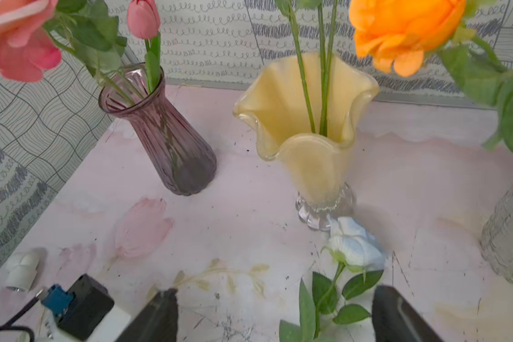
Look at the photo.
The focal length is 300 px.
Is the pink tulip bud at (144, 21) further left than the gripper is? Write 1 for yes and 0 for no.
1
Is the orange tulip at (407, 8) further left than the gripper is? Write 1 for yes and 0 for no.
0
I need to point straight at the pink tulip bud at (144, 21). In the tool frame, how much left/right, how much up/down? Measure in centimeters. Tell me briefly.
Shift 14.7 cm left and 3.8 cm up.
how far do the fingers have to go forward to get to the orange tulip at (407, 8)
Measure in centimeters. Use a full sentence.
For the fingertips to be even with the orange tulip at (407, 8), the arm must advance 10.3 cm.
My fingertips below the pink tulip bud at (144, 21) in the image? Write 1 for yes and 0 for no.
1.
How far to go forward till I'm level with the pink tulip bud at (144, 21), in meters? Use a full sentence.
Depth-wise, along the approach, the pink tulip bud at (144, 21) lies in front of the fingers by 0.298 m.
